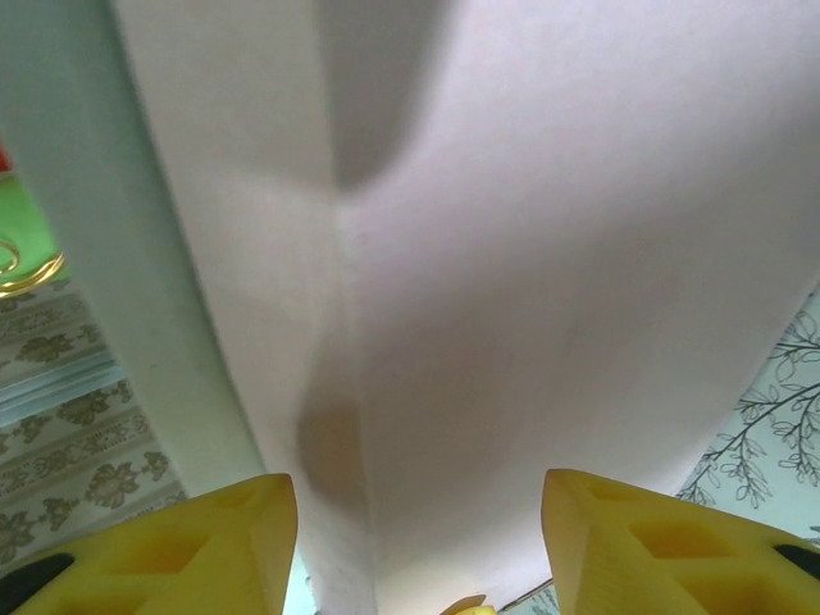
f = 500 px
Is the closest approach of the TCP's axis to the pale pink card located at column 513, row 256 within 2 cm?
no
